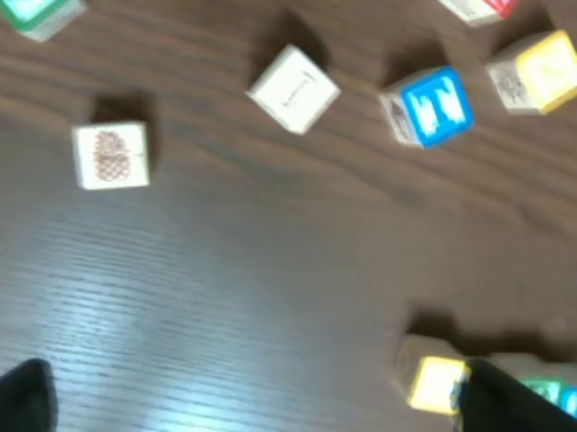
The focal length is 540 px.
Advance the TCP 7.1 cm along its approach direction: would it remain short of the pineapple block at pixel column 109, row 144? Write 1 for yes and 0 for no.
1
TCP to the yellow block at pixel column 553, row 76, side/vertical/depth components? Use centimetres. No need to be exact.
15 cm to the right / 1 cm up / 20 cm forward.
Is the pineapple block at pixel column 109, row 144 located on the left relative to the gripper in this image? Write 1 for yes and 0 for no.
1
